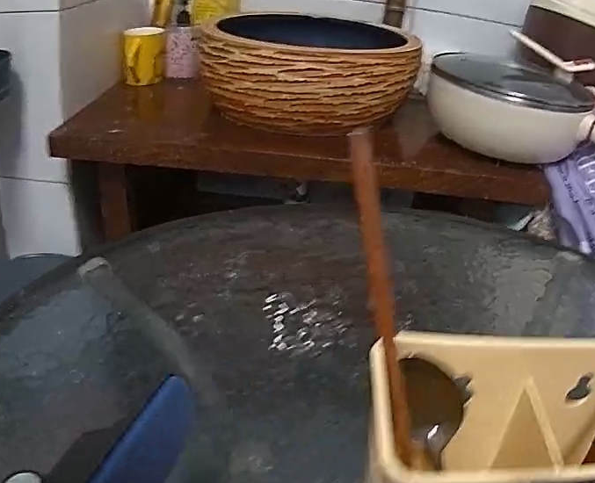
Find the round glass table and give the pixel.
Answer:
(234, 330)

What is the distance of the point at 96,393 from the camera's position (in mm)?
370

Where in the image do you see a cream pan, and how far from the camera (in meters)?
(511, 111), 0.714 meters

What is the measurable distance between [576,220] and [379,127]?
0.356 meters

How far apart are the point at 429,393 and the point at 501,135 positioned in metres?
0.623

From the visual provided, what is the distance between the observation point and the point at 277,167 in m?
0.778

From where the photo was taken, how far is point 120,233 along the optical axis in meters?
0.887

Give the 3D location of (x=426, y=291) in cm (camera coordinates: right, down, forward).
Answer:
(12.3, 4.9, 50.6)

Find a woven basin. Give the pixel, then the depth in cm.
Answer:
(308, 71), 73.4 cm

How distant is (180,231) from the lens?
0.569m

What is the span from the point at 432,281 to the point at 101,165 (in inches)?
22.34

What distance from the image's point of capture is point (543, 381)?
21.8cm

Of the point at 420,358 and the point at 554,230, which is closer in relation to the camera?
the point at 420,358

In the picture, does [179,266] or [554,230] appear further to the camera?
[554,230]

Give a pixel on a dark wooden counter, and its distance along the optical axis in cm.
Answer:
[269,146], 78.6 cm

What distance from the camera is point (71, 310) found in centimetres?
44.6

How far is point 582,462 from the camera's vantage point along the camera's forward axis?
22.5cm

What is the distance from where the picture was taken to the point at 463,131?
0.783 meters

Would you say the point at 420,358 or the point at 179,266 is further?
the point at 179,266

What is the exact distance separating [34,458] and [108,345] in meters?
0.121

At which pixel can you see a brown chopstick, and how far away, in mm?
(374,269), 188 mm

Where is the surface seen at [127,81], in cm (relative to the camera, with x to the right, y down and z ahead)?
(-35.4, -31.4, 102.5)
